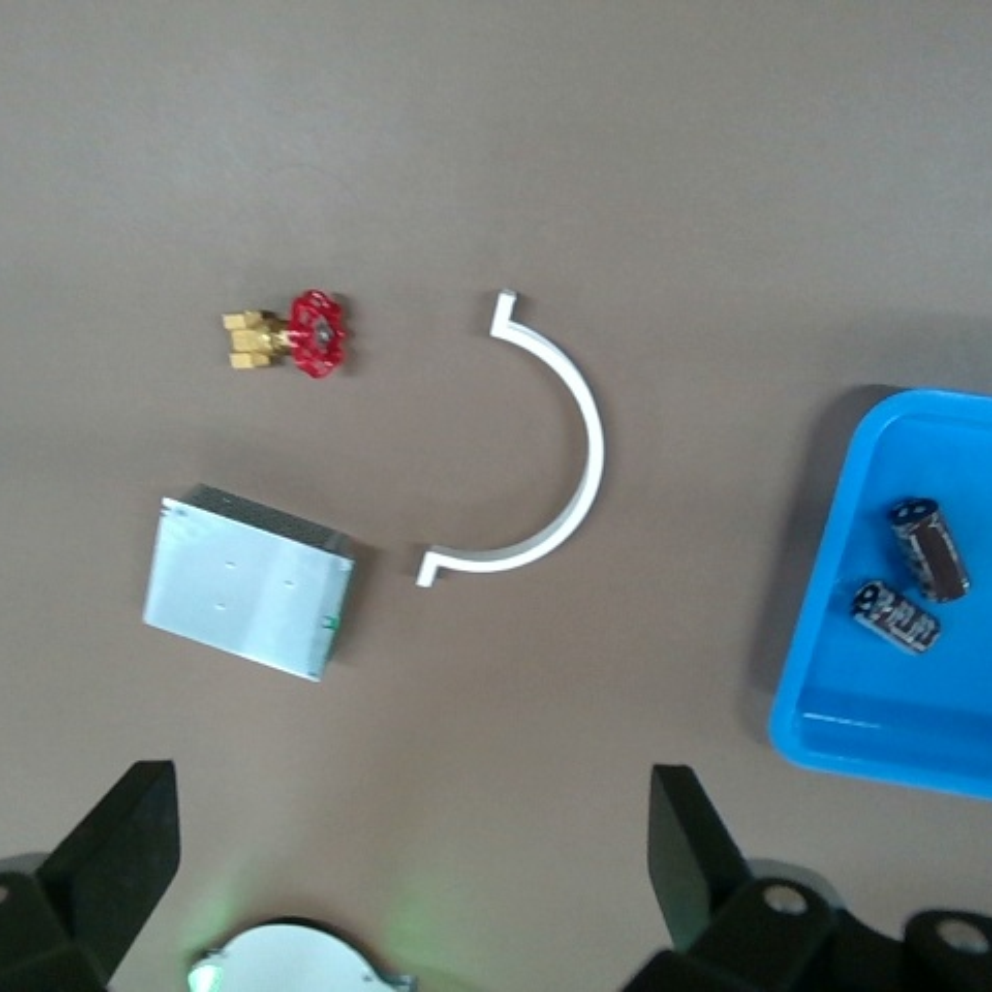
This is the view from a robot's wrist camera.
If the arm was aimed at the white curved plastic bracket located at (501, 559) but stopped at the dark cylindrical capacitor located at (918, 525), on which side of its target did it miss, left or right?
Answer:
Right.
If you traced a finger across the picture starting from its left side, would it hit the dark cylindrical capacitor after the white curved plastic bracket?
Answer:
Yes.
